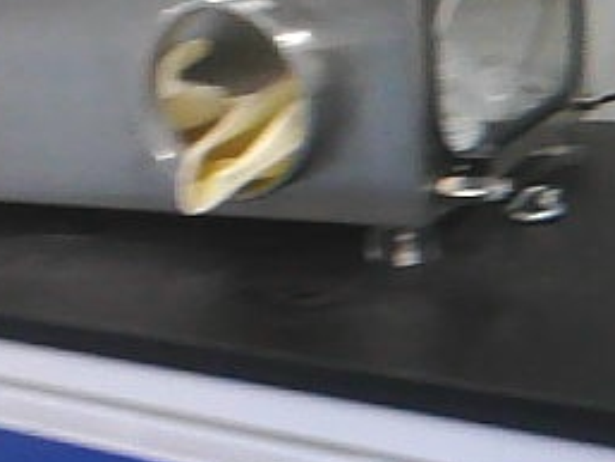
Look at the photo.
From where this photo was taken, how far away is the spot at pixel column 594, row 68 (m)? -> about 1.30 m
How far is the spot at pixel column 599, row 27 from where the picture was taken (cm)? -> about 128 cm
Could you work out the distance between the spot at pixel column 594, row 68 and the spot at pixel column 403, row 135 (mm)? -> about 539 mm
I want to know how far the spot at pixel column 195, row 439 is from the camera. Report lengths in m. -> about 0.80 m
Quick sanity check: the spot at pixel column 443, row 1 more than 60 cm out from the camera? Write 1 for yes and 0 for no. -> 1
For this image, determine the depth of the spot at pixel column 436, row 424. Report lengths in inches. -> about 27 in
